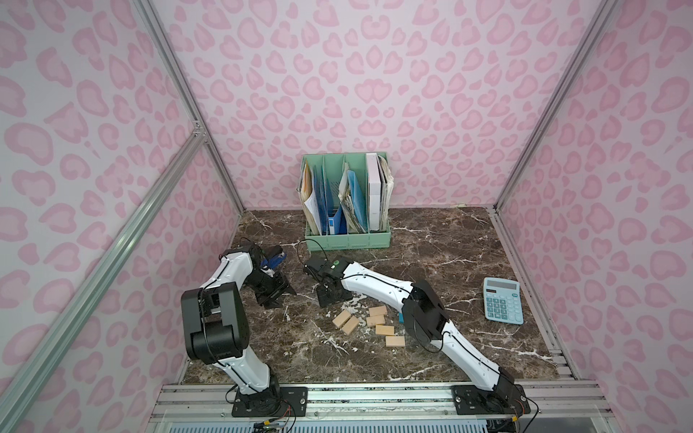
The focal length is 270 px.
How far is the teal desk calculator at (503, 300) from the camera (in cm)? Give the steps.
Edge pixels: (503, 278), (503, 322)
Physical size ~ 15.1 cm
Size in pixels = 322 - 278 = 44 px
Distance from the camera = focal length * physical size / size in pixels = 270 * 15.1 / 44 = 92.7 cm
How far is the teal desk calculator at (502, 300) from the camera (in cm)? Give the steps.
Edge pixels: (484, 300), (521, 300)
Physical size ~ 12.8 cm
Size in pixels = 521 - 484 = 37 px
Distance from the camera = focal length * physical size / size in pixels = 270 * 12.8 / 37 = 93.4 cm
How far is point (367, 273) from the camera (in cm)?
66.9
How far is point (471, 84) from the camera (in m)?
0.879
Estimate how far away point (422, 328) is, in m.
0.582
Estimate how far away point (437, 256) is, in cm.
106.9
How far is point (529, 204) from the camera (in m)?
1.079
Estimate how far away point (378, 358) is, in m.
0.826
